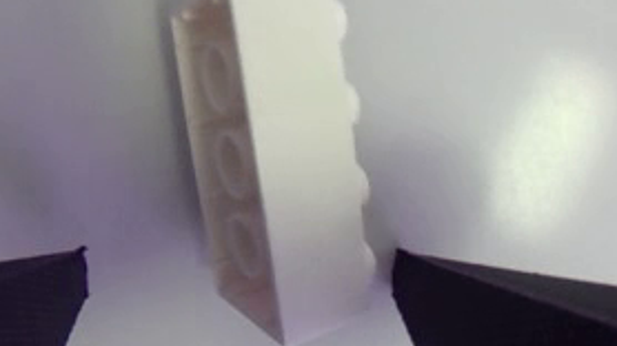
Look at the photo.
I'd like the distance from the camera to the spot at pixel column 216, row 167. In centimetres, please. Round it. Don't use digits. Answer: Nine centimetres.
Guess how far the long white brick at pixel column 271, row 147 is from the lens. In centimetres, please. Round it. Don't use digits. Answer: Eight centimetres.
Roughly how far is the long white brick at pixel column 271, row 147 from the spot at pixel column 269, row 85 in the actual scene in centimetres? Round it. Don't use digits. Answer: One centimetre.
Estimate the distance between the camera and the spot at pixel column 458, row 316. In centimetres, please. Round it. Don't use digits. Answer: Nine centimetres.
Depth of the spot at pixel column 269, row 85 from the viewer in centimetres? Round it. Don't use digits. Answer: Eight centimetres.
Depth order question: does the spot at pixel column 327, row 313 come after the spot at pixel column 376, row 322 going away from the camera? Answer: No.
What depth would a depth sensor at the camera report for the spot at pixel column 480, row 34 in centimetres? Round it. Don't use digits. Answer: Eleven centimetres.
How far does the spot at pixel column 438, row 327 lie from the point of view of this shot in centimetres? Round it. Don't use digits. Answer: Ten centimetres.
